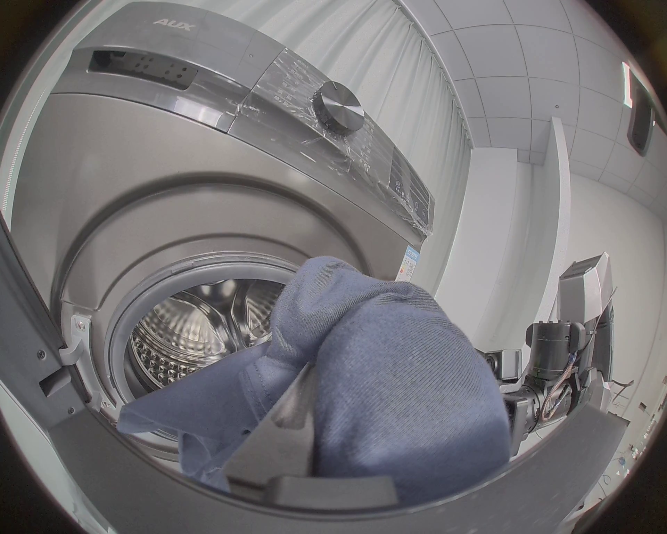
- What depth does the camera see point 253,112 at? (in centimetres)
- 10.9 cm
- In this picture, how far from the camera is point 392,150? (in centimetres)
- 21.6 cm
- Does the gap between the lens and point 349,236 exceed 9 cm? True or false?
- True
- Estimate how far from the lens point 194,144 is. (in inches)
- 3.8 in
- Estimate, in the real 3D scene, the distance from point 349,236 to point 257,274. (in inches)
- 4.4 in
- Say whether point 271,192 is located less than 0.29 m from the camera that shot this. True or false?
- True
